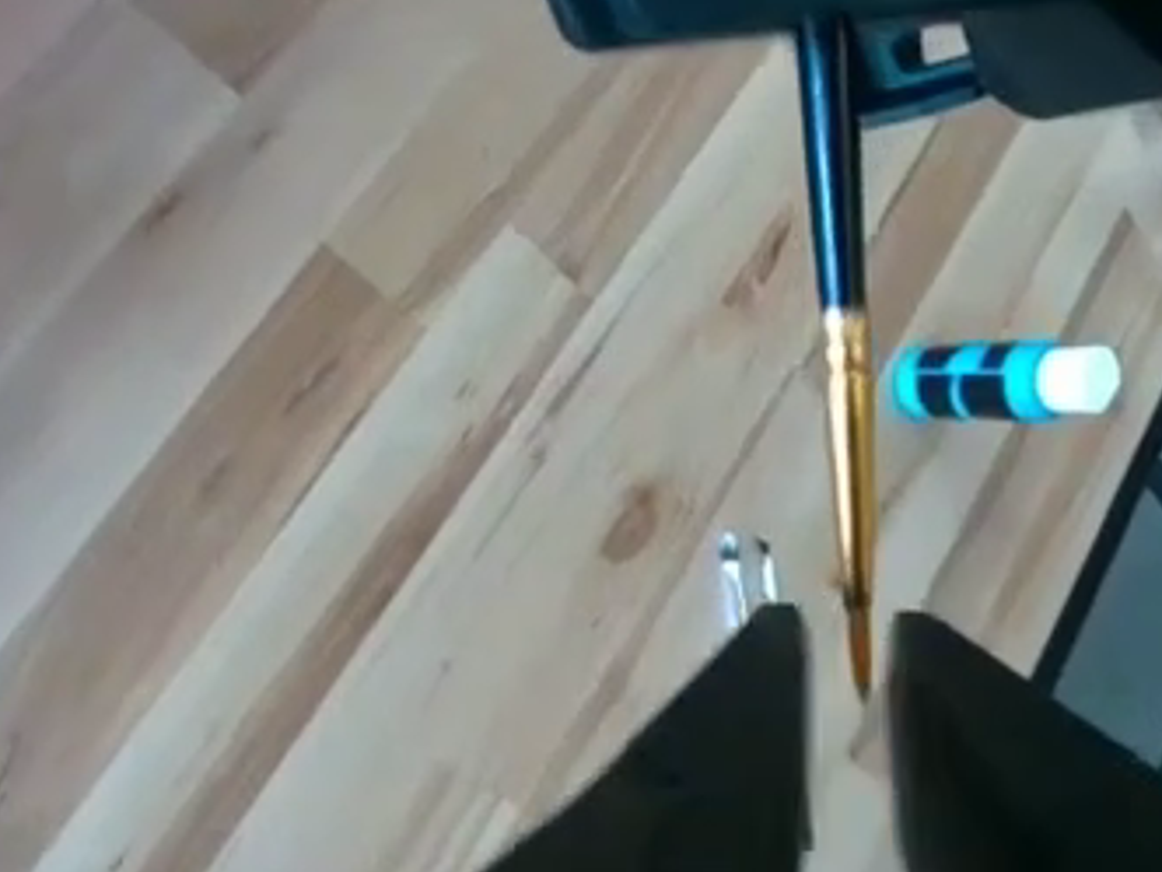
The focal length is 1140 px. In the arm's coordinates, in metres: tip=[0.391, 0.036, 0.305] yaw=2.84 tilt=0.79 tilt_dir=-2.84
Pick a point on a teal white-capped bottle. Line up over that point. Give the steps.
Teal white-capped bottle: at (985, 379)
Where the gripper would land: (155, 599)
Offset right in the picture ≈ 0.303 m
Offset up in the picture ≈ 0.086 m
Picture right, in the arm's axes = (cos(yaw), sin(yaw)) = (cos(2.84), sin(2.84)) = (-0.955, 0.297)
Picture up, in the arm's axes = (-sin(yaw), cos(yaw)) = (-0.297, -0.955)
Move = offset right · picture right + offset up · picture up = 0.303 · (-0.955, 0.297) + 0.086 · (-0.297, -0.955) = (-0.315, 0.008) m
Goal = tip + move = (0.391, 0.036) + (-0.315, 0.008) = (0.076, 0.044) m
Length of the move = √((-0.315)² + 0.008²) = 0.315 m
Lined up before the move (within 0.02 m)? 0.315 ≥ 0.02, so no
